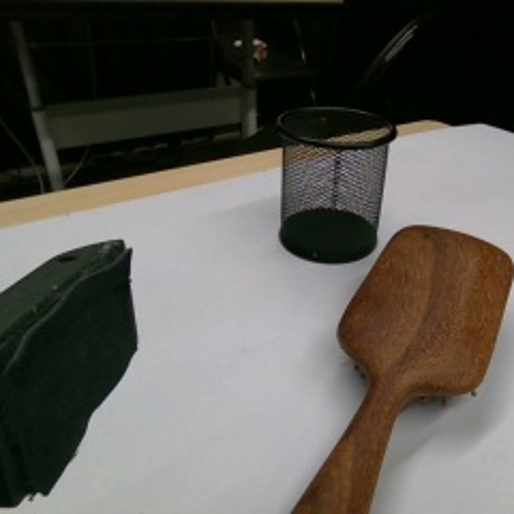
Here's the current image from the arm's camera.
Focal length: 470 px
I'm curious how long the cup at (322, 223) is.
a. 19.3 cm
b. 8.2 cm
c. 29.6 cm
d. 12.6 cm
d
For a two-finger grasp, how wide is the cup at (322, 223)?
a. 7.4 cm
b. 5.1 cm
a
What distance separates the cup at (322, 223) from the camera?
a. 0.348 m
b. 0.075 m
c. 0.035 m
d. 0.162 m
a
